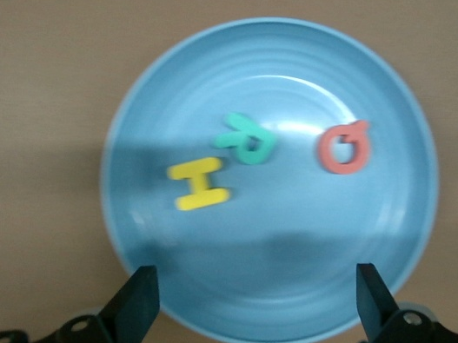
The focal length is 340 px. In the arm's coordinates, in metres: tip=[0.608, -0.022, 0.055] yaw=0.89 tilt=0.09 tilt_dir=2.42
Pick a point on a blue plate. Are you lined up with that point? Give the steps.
Blue plate: at (255, 257)
Where the gripper would land: (262, 235)
Gap right in the image ≈ -0.004 m
Gap up in the image ≈ -0.015 m
Image right, in the arm's axes = (cos(yaw), sin(yaw)) = (cos(0.89), sin(0.89)) = (0.629, 0.777)
Image up, in the arm's axes = (-sin(yaw), cos(yaw)) = (-0.777, 0.629)
Move = gap right · image right + gap up · image up = -0.004 · (0.629, 0.777) + (-0.015) · (-0.777, 0.629) = (0.009, -0.013) m
Target = tip + move = (0.608, -0.022) + (0.009, -0.013) = (0.617, -0.035) m
Distance to move = √(0.009² + (-0.013)²) = 0.016 m
Lined up (within 0.02 m)? 0.016 < 0.02, so yes
